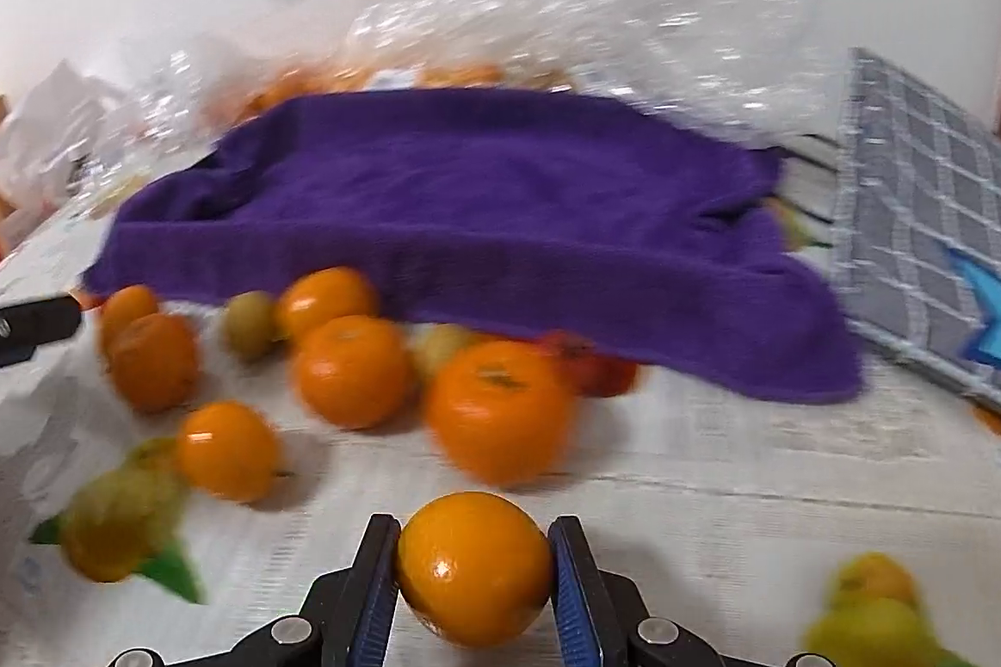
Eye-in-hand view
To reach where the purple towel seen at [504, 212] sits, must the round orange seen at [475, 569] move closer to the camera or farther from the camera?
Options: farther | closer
farther
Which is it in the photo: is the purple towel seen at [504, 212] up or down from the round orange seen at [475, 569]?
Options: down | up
up
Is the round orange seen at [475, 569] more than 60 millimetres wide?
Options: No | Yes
No
